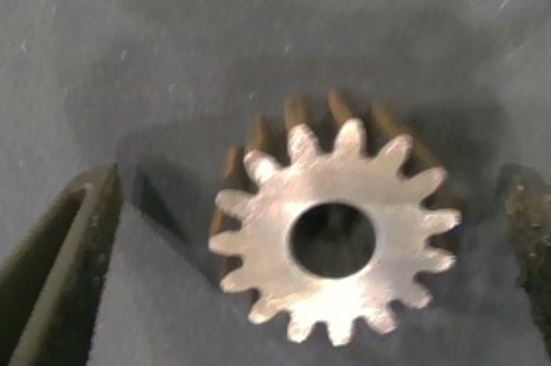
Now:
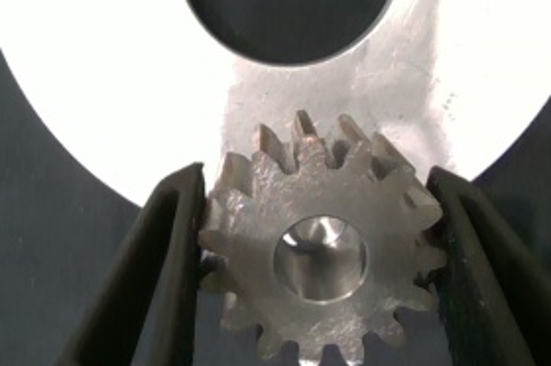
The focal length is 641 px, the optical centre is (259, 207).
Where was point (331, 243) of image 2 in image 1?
moved
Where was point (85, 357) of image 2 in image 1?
on the gripper
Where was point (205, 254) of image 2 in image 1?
on the gripper
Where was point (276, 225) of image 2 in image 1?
moved
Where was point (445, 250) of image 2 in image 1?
on the gripper
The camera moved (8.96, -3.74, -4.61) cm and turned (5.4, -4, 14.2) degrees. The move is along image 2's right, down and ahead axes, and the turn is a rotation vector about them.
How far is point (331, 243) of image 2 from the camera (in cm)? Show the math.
In image 1: it moved, so can't triangulate
Estimated depth ≈ 11.7 cm
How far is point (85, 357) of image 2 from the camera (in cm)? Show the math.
In image 1: it moves with the camera, so can't triangulate
Estimated depth ≈ 8.1 cm
